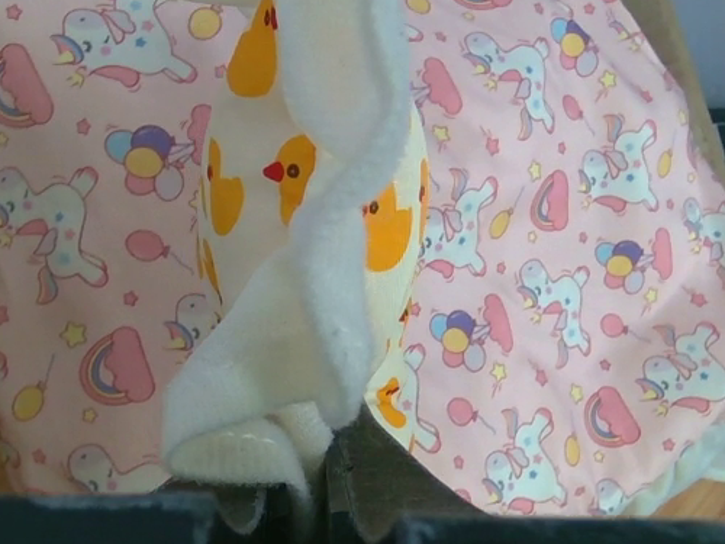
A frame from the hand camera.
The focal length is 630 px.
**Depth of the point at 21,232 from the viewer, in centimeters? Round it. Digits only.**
27

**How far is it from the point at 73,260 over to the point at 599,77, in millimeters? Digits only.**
297

